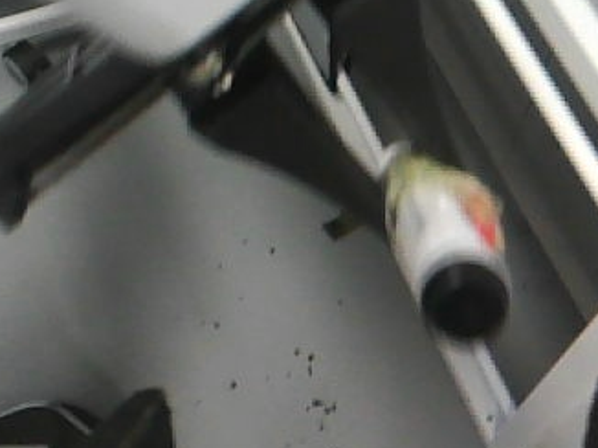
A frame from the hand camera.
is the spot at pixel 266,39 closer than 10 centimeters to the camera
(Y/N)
N
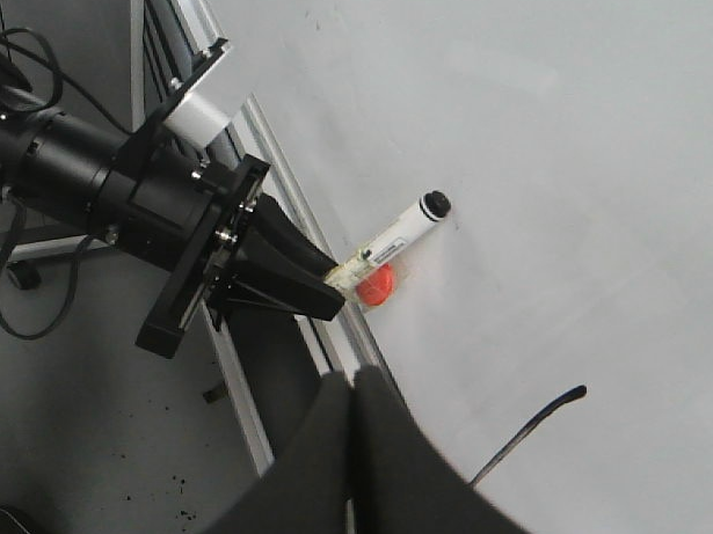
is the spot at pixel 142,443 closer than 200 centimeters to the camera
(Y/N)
Y
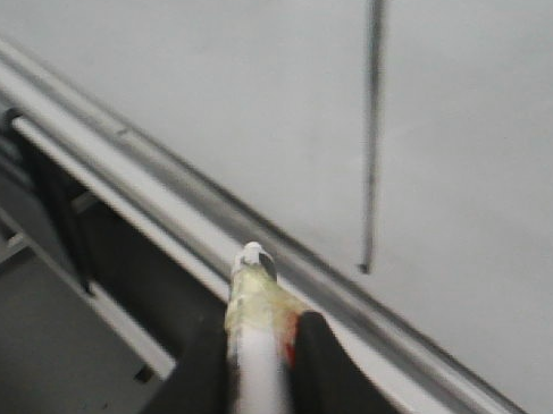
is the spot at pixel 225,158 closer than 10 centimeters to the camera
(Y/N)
N
